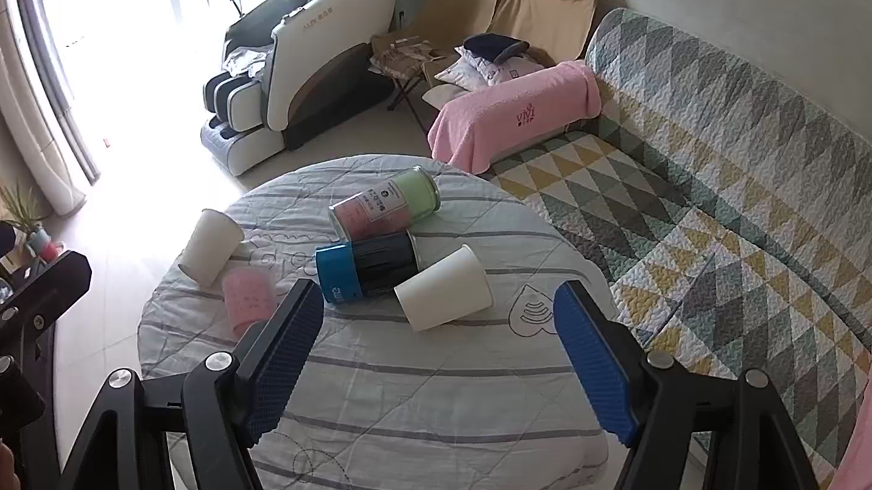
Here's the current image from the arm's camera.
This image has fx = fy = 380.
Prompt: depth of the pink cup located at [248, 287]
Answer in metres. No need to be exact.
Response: ~0.36 m

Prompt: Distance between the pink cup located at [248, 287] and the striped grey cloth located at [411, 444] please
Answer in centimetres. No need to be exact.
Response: ~23 cm

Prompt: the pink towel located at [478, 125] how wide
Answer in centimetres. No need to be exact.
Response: ~20 cm

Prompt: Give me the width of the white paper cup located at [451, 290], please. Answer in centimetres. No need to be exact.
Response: ~6 cm

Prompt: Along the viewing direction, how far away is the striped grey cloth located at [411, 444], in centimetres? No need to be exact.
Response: ~28 cm

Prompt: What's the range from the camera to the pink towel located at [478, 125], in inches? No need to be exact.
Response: ~40 in

